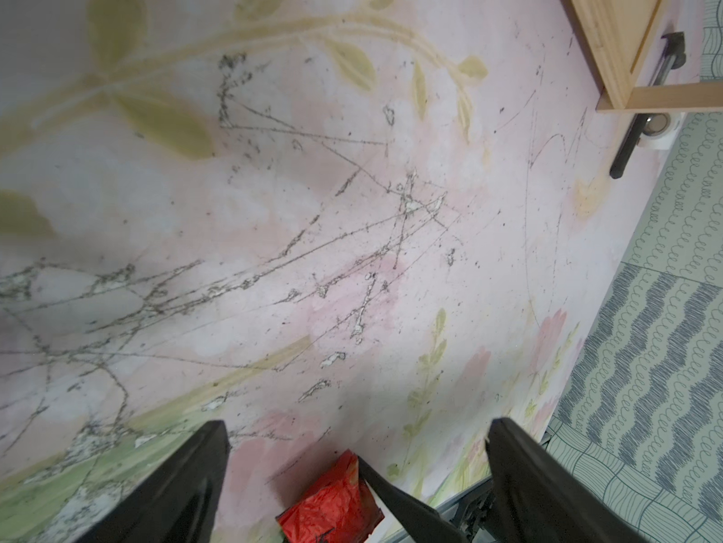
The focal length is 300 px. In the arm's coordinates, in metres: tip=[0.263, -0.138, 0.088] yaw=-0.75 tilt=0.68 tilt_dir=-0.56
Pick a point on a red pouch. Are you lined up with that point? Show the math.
Red pouch: at (338, 513)
Going straight down, the gripper lands at: (267, 335)
Error right in the image ≈ 0.025 m
Error up in the image ≈ -0.119 m
Image right, in the arm's axes = (cos(yaw), sin(yaw)) = (cos(-0.75), sin(-0.75)) = (0.732, -0.682)
Image up, in the arm's axes = (-sin(yaw), cos(yaw)) = (0.682, 0.732)
Move = error right × image right + error up × image up = 0.025 × (0.732, -0.682) + (-0.119) × (0.682, 0.732) = (-0.063, -0.104) m
Goal = tip + move = (0.263, -0.138) + (-0.063, -0.104) = (0.200, -0.242) m
Distance to move = √((-0.063)² + (-0.104)²) = 0.122 m
Lined up (within 0.02 m)? 0.122 ≥ 0.02, so no
